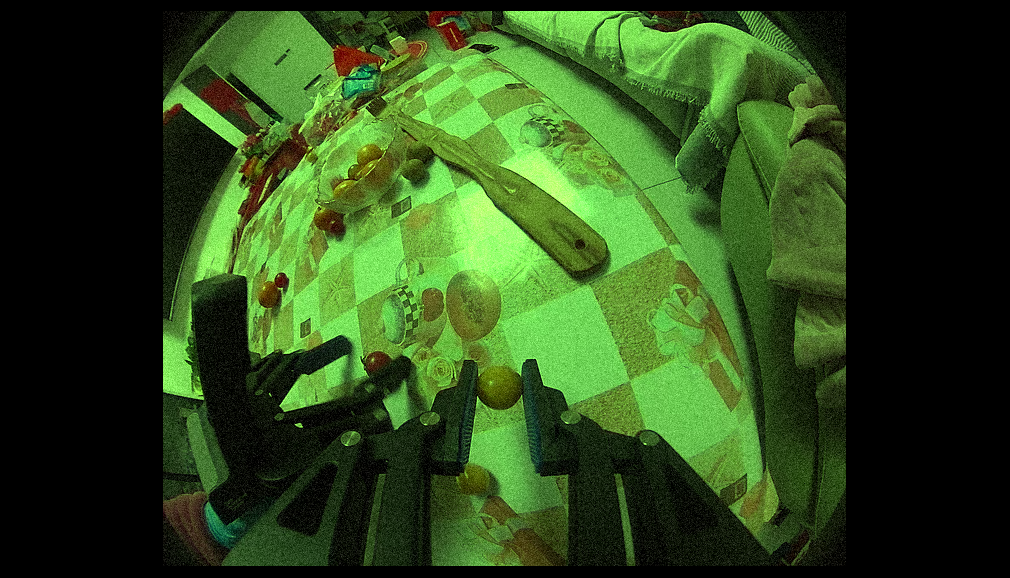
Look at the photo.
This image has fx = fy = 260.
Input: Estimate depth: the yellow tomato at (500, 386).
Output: 10.6cm
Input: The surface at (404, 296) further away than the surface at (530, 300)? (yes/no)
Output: yes
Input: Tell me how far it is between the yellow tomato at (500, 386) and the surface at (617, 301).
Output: 9.3cm
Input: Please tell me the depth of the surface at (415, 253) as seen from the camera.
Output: 21.4cm
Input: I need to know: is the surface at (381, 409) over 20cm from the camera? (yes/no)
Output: no
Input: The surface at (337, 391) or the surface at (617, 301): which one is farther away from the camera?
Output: the surface at (337, 391)
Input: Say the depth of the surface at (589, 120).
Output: 81.6cm
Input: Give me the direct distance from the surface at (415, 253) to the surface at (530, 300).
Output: 10.9cm
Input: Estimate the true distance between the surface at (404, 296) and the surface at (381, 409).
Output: 10.3cm
